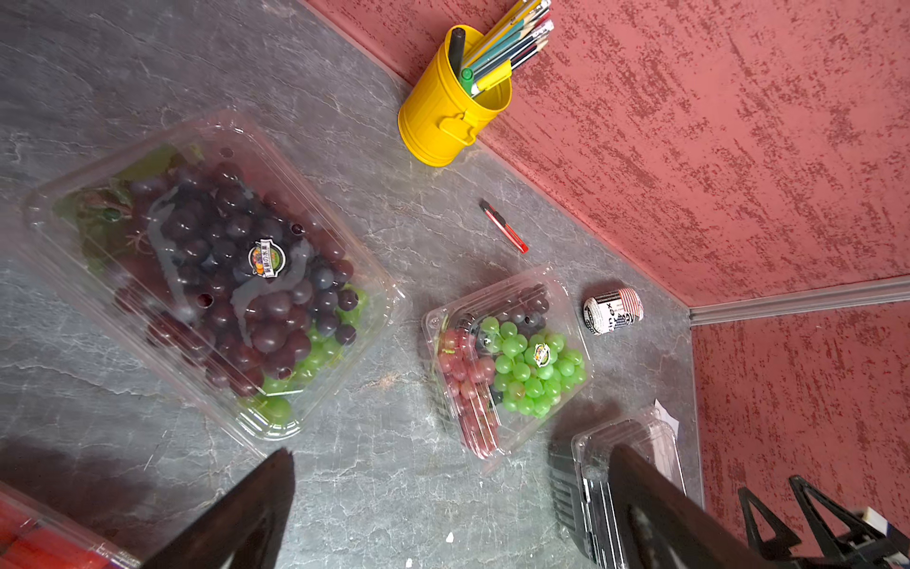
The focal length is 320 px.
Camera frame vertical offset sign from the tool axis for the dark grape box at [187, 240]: Up
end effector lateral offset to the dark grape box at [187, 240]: Left by 169 millimeters
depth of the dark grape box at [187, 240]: 204 millimeters
